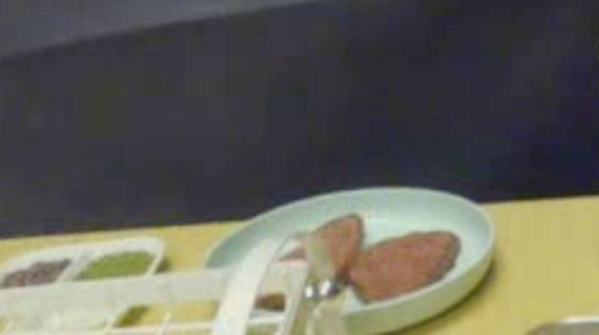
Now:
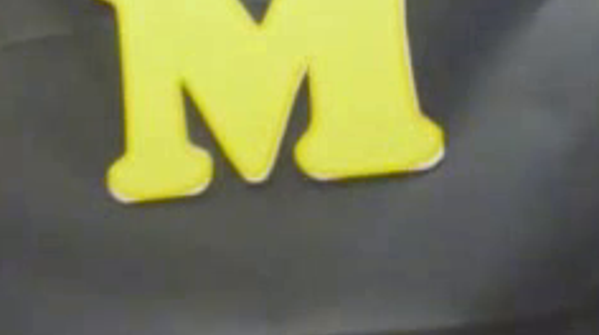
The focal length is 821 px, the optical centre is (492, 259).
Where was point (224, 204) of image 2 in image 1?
out of view
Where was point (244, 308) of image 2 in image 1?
out of view
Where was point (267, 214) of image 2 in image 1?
out of view
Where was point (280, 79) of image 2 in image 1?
out of view
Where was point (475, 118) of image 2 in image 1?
out of view
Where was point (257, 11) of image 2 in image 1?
out of view
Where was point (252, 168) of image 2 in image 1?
out of view
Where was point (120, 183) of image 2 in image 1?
out of view
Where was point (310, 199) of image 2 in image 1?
out of view
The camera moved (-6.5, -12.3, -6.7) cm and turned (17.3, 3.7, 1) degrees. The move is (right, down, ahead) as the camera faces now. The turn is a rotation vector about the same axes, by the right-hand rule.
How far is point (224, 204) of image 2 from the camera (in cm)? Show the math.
Same point in image 1: out of view, so can't triangulate
Depth ~ 78.5 cm
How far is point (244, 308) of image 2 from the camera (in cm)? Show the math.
Same point in image 1: out of view, so can't triangulate
Depth ~ 79.5 cm
